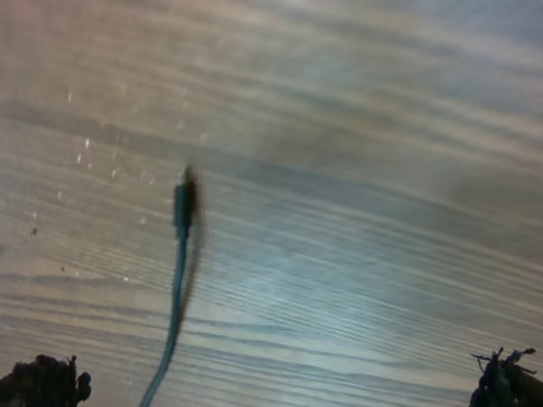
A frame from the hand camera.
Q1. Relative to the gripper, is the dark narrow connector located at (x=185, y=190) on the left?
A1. yes

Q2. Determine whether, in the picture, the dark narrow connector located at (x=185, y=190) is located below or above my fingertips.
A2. above

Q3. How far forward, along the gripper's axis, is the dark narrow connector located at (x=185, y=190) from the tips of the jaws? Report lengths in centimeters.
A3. 12.5cm

